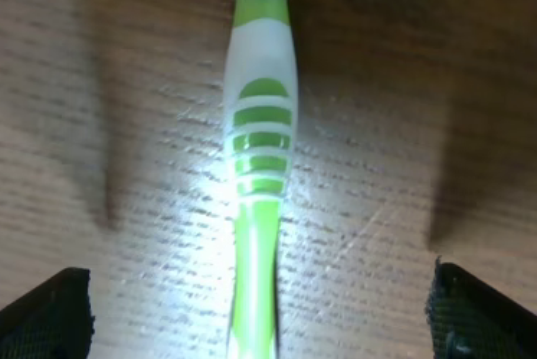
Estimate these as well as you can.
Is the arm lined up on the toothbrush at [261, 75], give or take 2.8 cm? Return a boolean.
False
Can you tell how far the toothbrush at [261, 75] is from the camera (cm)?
7.5
